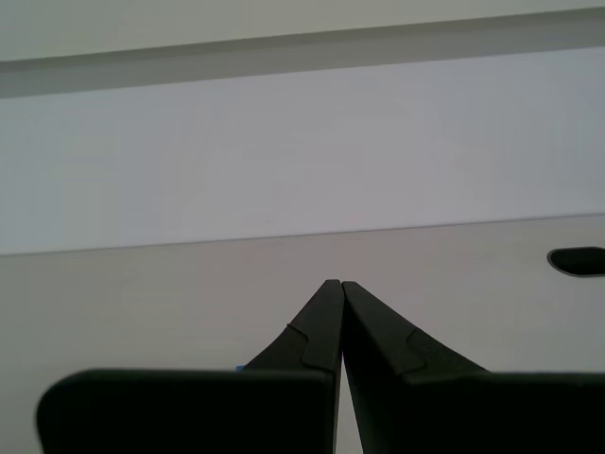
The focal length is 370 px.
Operator: Quick one: depth of the surface at 501,303? In centimeters, please. Leave out the unit.
Robot: 42.1
Operator: How much depth separates the surface at 181,35 from the surface at 83,170? In centimeters, please. Leave out the unit.
Robot: 13.2
Operator: How distant is the surface at 544,225 from the surface at 150,38? In centimeters, please. Leave out the unit.
Robot: 55.9
Operator: Depth reading at the surface at 120,332? In centimeters, please. Leave out the unit.
Robot: 43.6
Operator: Which of the surface at 544,225 and the surface at 150,38 is the camera farther from?
Robot: surface at 544,225
Operator: Tell me the distance from the viewpoint to the surface at 244,296. In centimeters, please. Leave out the unit.
Robot: 46.6
